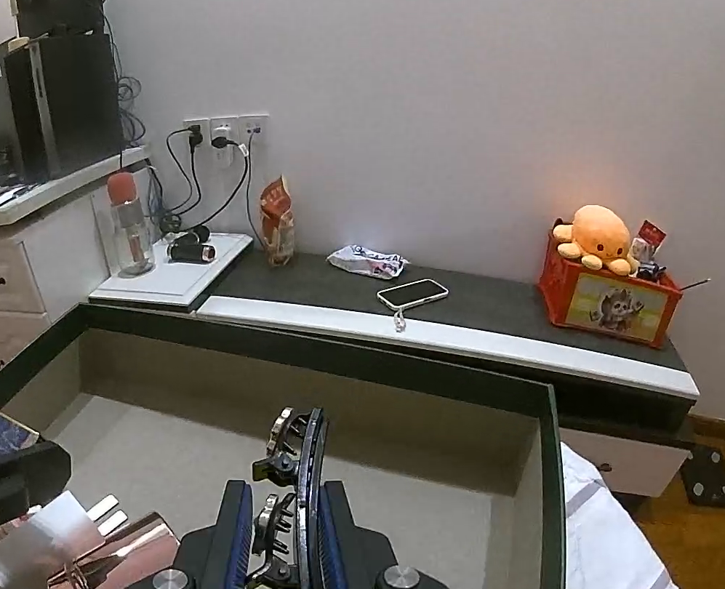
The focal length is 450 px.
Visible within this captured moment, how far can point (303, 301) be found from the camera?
1.001 metres

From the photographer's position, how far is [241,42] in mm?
1003

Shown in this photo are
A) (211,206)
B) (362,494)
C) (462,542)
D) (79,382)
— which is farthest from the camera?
(211,206)

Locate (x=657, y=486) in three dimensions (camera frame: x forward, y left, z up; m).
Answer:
(0.906, -0.795, -0.433)

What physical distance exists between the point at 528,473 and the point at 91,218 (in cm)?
109.7

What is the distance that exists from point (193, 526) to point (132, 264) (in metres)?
1.004

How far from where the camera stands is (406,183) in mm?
1124

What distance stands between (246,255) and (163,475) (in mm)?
1054

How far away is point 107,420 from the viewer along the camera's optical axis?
0.750ft

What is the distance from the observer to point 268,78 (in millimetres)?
1043

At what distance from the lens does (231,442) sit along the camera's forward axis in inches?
8.78

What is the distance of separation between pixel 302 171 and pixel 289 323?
44.8 centimetres

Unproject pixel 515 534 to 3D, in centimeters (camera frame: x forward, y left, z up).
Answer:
(17.4, -7.4, -10.3)

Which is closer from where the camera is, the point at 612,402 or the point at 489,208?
the point at 612,402

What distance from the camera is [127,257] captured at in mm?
1021

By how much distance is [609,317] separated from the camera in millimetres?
940

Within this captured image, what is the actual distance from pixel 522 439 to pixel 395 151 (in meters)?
0.984

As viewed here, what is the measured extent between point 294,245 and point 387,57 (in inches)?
22.77

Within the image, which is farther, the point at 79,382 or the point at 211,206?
the point at 211,206

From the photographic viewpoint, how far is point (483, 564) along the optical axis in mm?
168

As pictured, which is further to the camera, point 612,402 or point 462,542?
point 612,402

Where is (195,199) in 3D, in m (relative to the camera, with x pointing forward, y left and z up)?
(1.214, 0.463, 0.287)

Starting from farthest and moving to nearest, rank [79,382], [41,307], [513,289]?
1. [513,289]
2. [41,307]
3. [79,382]
